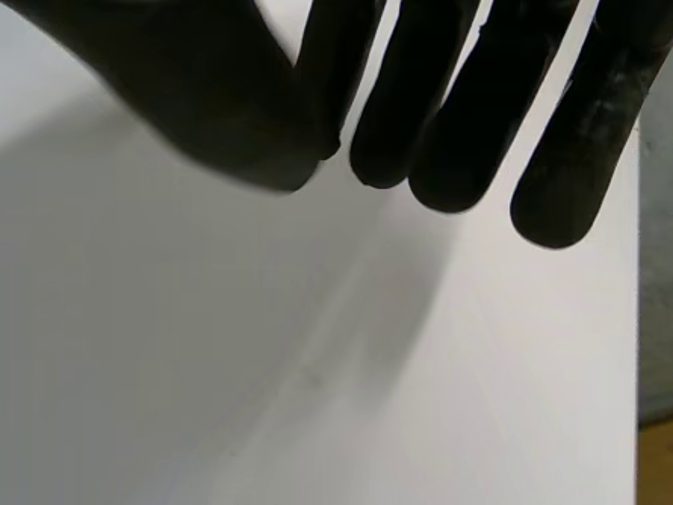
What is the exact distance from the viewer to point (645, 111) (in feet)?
2.104

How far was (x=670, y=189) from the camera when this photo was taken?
68.8 centimetres

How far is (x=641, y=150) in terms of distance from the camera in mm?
671

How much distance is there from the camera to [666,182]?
0.685m
